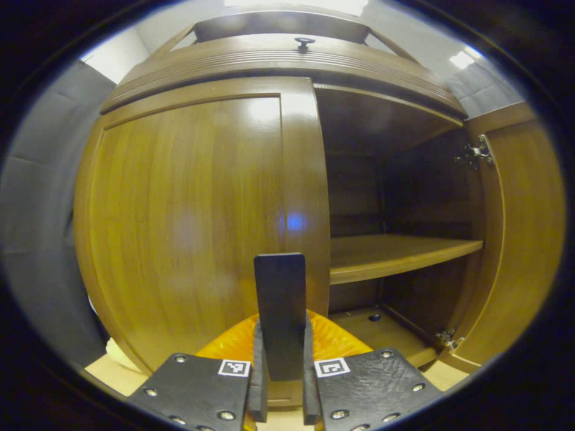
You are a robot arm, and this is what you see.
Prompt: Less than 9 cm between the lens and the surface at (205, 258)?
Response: Nope

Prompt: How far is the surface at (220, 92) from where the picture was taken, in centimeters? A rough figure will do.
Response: 15 cm

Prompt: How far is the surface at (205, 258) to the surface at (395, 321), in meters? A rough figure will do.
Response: 0.51 m

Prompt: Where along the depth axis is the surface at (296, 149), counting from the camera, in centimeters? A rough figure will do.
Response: 16 cm

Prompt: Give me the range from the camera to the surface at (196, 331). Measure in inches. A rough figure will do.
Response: 6 in

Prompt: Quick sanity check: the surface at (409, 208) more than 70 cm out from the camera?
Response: Nope

